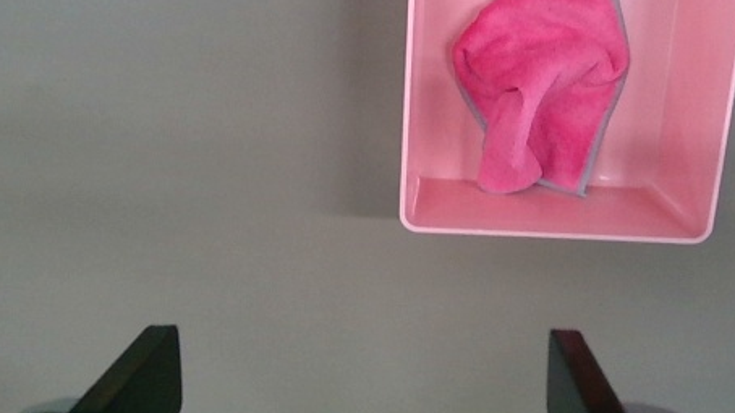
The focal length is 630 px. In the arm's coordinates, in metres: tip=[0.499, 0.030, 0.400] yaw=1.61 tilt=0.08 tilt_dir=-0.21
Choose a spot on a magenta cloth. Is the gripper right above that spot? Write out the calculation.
Magenta cloth: pixel (543, 57)
Spot straight below the gripper: (401, 118)
Error right in the image ≈ 0.118 m
Error up in the image ≈ 0.035 m
Image right, in the arm's axes = (cos(yaw), sin(yaw)) = (cos(1.61), sin(1.61)) = (-0.039, 0.999)
Image up, in the arm's axes = (-sin(yaw), cos(yaw)) = (-0.999, -0.039)
Move = error right · image right + error up · image up = 0.118 · (-0.039, 0.999) + 0.035 · (-0.999, -0.039) = (-0.040, 0.117) m
Goal = tip + move = (0.499, 0.030) + (-0.040, 0.117) = (0.459, 0.147) m
Length of the move = √((-0.040)² + 0.117²) = 0.124 m
Lined up (within 0.02 m)? 0.124 ≥ 0.02, so no
